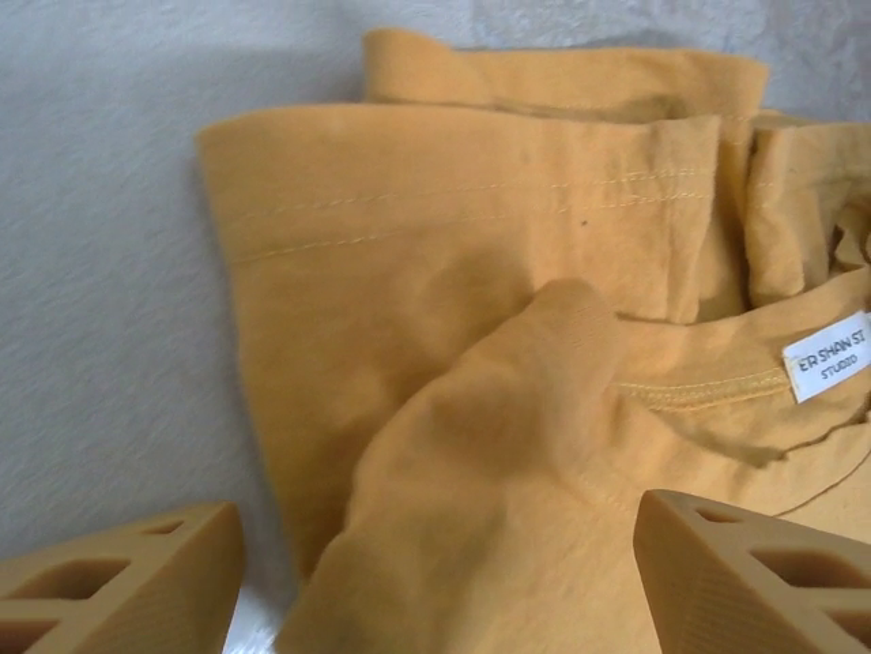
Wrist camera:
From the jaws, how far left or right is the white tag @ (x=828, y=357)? right 12 cm
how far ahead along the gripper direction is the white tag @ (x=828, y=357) 8 cm
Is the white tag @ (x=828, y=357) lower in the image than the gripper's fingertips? no
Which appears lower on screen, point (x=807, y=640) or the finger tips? point (x=807, y=640)
